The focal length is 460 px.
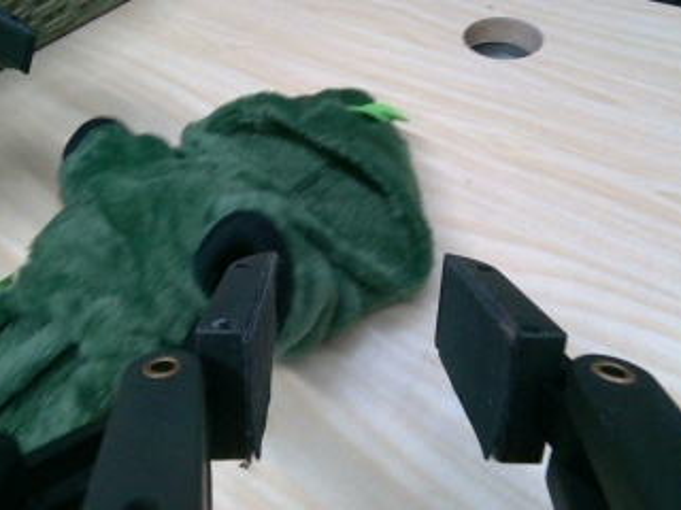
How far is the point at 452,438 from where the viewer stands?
0.17 metres

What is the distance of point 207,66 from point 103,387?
0.23 metres

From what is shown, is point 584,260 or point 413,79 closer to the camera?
point 584,260

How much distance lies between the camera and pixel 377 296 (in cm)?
19.4

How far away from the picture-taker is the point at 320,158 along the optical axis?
21.3cm

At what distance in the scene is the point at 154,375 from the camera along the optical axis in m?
0.07

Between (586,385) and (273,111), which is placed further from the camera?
(273,111)

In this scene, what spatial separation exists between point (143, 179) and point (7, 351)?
8.5 centimetres

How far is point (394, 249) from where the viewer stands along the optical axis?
0.662ft

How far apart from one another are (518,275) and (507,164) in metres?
0.07

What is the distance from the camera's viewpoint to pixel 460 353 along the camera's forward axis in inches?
3.53

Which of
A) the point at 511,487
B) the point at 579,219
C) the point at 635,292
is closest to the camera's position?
the point at 511,487

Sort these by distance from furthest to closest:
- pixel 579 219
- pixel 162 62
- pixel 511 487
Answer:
pixel 162 62 → pixel 579 219 → pixel 511 487

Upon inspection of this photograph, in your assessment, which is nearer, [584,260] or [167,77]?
[584,260]

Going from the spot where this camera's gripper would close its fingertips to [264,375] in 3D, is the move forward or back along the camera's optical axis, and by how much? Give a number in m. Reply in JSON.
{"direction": "back", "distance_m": 0.031}

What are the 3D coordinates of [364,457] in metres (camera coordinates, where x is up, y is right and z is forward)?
(-0.073, 0.009, 0.168)

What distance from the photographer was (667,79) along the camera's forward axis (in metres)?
0.28

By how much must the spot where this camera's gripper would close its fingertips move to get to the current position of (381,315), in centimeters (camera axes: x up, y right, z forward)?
(-1.9, 1.6, 8.7)

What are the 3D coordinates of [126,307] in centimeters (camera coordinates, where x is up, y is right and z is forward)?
(-2.0, -8.1, 17.0)

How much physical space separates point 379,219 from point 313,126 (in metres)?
0.05

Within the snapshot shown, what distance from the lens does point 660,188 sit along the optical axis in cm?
23.1

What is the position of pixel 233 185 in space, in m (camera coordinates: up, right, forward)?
(0.027, -0.042, 0.180)

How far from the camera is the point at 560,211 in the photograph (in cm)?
22.6

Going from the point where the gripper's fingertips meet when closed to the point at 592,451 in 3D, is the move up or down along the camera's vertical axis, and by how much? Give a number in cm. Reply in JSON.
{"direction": "down", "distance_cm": 1.8}

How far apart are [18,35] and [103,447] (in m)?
0.23

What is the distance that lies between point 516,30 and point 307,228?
242 millimetres

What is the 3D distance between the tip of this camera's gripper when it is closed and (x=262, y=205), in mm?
66
